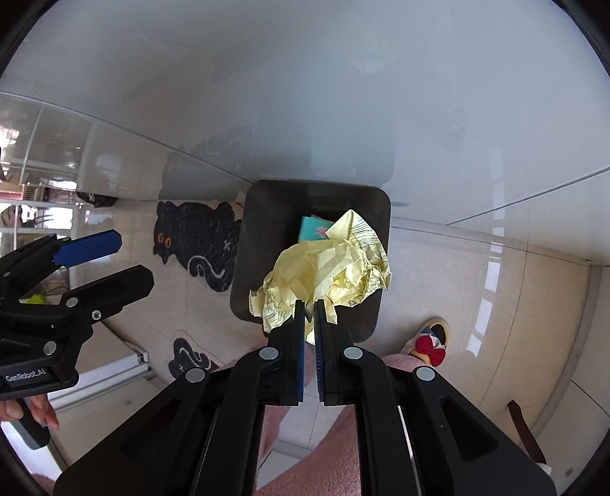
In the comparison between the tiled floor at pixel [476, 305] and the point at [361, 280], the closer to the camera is the point at [361, 280].
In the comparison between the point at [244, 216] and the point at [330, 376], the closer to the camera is the point at [330, 376].
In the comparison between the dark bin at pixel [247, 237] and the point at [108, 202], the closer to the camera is the dark bin at pixel [247, 237].
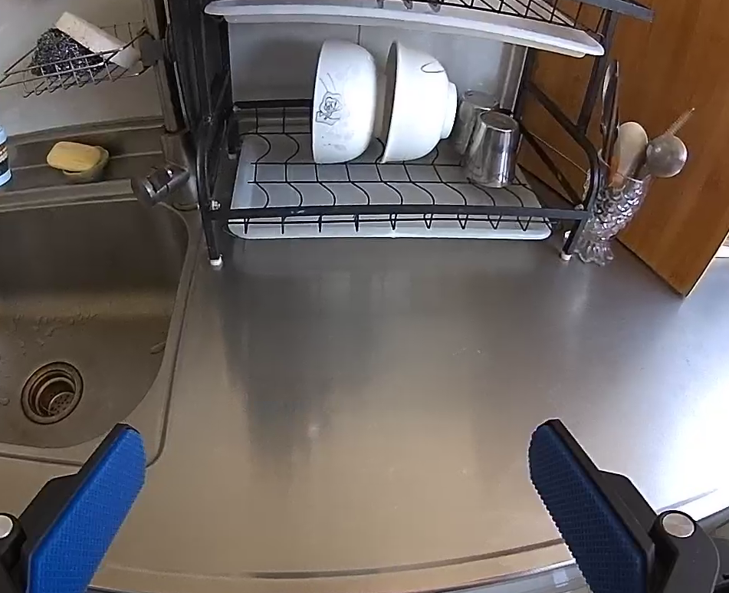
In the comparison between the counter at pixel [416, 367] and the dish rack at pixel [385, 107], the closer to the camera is the counter.
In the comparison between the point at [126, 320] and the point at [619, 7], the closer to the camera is the point at [619, 7].
